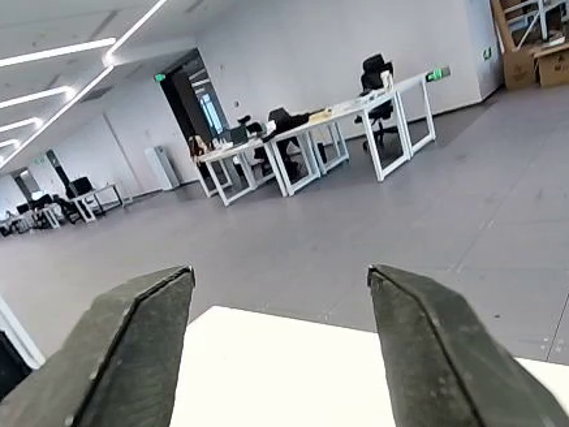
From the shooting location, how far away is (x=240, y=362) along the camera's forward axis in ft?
1.675

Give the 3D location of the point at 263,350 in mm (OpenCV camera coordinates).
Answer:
(-28, 185, 516)

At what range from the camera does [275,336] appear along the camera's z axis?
53.6 cm

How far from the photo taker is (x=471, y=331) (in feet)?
0.213

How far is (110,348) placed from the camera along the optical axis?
61mm

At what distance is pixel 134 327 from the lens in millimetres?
67

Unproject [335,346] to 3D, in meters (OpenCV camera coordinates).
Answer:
(0.062, 0.163, 0.466)

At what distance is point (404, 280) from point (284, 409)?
0.373 meters

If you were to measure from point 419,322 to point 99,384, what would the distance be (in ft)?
0.176

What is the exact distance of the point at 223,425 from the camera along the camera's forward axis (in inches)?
16.24

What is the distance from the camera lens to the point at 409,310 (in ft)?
0.246

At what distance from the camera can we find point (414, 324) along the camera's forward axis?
0.235ft

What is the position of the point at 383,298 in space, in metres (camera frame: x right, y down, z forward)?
(0.023, 0.020, 0.089)

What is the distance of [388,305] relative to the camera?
0.280 ft

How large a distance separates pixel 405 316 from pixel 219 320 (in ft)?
1.971
